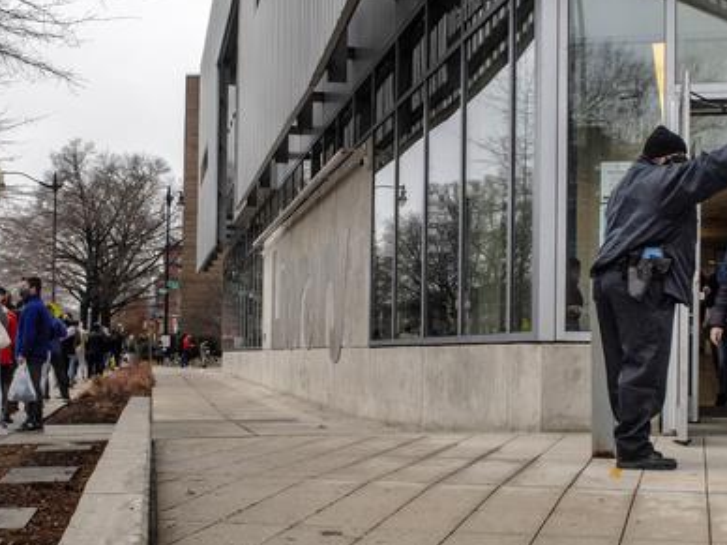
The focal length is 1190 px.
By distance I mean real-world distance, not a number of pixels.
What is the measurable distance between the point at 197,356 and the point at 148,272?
20.7 feet

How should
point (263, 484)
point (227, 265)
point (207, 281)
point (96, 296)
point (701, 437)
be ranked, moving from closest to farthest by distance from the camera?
point (263, 484) < point (701, 437) < point (227, 265) < point (96, 296) < point (207, 281)

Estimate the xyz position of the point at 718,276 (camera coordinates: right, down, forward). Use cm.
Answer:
(288, 3, 949)

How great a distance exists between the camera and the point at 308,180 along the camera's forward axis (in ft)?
79.8

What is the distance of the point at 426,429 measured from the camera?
12877mm

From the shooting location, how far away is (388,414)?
1516cm

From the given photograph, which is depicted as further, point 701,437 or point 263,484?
point 701,437

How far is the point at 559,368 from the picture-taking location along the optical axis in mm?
9893

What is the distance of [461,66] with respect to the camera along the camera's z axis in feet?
42.3

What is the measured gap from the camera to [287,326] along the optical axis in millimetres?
27129

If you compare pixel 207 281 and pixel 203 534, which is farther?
pixel 207 281

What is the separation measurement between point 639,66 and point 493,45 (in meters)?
2.07

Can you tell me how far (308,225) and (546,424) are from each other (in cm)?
1449

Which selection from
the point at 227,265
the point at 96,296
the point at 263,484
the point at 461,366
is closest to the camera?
the point at 263,484

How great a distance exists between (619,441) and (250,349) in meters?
31.1

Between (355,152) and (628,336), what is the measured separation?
1231 cm

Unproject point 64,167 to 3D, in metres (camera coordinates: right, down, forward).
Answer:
(-14.64, -5.16, 59.68)

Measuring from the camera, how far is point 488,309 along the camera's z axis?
11.7 m

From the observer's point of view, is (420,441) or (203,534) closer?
(203,534)

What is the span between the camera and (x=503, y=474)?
7.18 meters

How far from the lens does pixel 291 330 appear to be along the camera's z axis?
2635 centimetres

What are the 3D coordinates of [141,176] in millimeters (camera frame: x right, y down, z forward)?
(-11354, -4914, 62128)

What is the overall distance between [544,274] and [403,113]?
6.30 m
